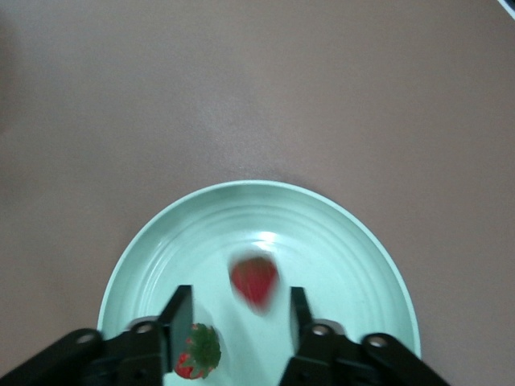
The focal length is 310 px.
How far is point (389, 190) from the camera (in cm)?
22.0
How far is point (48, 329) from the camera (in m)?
0.23
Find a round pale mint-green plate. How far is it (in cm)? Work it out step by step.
Pixel: (326, 253)
Edge pixels: (99, 315), (388, 255)
Size in pixels = √((388 − 99)² + (315 − 255)²) = 295 px
Real size ≈ 18.9 cm
Distance from the camera = focal length × real size ÷ size in pixels = 310 × 18.9 ÷ 295 = 19.9 cm
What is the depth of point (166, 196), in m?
0.24
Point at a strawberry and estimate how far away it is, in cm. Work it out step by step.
Pixel: (254, 277)
Edge pixels: (230, 271), (274, 288)
Size in pixels = √((274 − 230)² + (288 − 271)²) = 47 px
Real size ≈ 3.2 cm
Distance from the camera = focal length × real size ÷ size in pixels = 310 × 3.2 ÷ 47 = 21.1 cm
